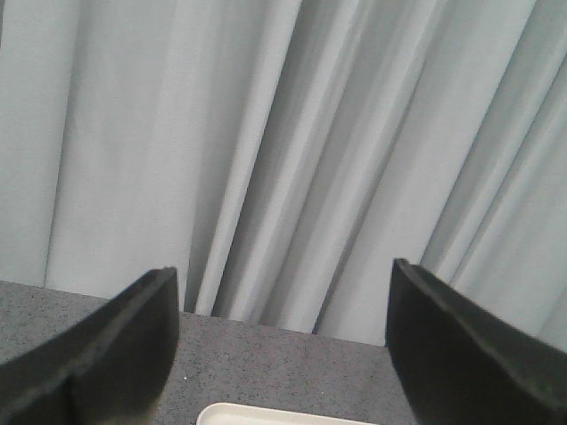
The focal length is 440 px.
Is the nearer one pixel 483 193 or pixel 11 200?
pixel 11 200

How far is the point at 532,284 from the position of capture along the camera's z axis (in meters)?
0.816

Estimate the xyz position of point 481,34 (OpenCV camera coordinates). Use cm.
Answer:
(28.1, -25.3, 61.4)

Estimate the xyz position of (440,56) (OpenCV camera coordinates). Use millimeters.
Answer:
(227, -225, 626)

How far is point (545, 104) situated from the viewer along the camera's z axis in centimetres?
68.4

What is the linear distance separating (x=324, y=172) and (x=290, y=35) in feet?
0.696

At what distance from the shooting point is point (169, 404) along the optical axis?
48.7cm

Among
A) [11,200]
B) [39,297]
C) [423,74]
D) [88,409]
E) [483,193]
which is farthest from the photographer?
[483,193]

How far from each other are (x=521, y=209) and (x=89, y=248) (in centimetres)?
68.3

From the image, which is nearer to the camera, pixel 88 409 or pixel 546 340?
pixel 88 409

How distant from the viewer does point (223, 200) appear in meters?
0.623

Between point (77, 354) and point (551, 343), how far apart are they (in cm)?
102.7

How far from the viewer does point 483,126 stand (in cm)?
69.2

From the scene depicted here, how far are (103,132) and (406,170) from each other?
1.452 feet

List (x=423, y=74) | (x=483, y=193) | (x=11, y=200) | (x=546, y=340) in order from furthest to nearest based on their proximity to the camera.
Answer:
(x=546, y=340) > (x=483, y=193) > (x=423, y=74) > (x=11, y=200)

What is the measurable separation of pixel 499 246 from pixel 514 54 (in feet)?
1.036

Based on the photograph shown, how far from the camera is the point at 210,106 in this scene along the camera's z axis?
56.4 cm

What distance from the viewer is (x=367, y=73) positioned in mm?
617

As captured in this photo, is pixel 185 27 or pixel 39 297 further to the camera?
pixel 39 297

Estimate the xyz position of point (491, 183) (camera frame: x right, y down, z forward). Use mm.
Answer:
(328, -47, 692)

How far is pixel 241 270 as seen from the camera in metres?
0.688

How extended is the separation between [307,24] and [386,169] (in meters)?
0.258

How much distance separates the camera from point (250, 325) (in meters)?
0.682
